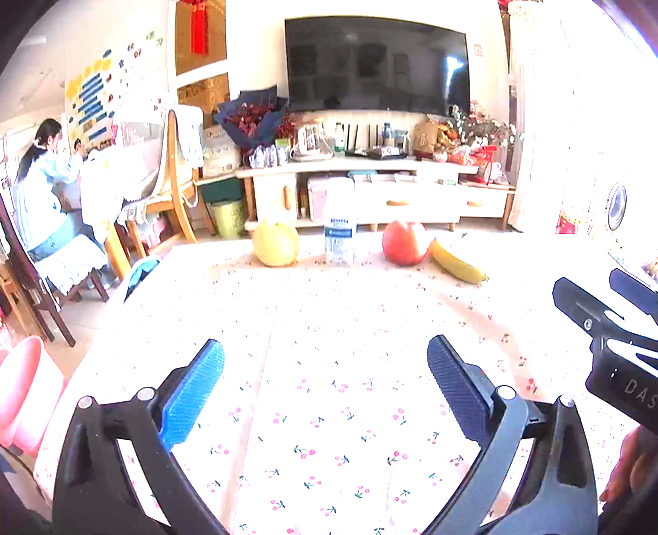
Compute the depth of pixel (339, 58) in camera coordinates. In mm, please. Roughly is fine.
approx. 1141 mm
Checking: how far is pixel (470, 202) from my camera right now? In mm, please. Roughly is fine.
approx. 1381 mm
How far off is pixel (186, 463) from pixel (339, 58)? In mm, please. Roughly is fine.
approx. 1773 mm
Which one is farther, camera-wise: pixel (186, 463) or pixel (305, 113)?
pixel (305, 113)
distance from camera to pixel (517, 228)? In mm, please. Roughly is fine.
approx. 1373 mm
